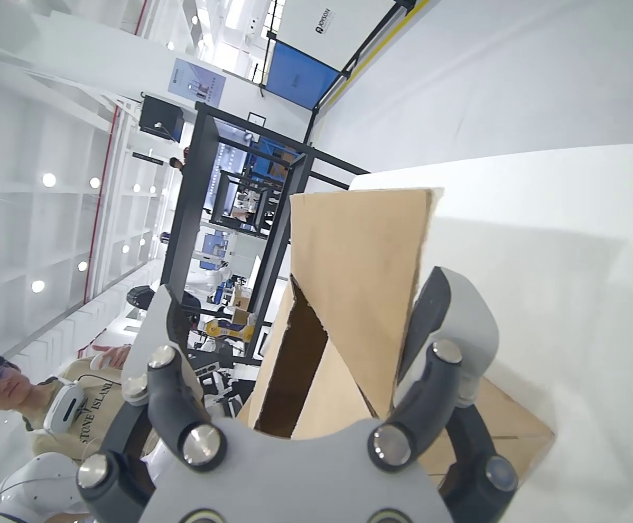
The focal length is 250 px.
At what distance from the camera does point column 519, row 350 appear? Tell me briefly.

Along the camera's viewing axis, point column 519, row 350 is 21.8 centimetres out.

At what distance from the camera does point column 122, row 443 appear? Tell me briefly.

Along the camera's viewing axis, point column 122, row 443 is 6.3 centimetres out.

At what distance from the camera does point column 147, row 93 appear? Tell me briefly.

Along the camera's viewing axis, point column 147, row 93 is 299.2 centimetres out.

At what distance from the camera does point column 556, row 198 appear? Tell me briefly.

Along the camera's viewing axis, point column 556, row 198 is 21.8 centimetres out.

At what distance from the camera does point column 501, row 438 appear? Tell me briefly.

Along the camera's viewing axis, point column 501, row 438 is 15.8 centimetres out.

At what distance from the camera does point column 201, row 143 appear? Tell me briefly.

Along the camera's viewing axis, point column 201, row 143 is 71.5 centimetres out.

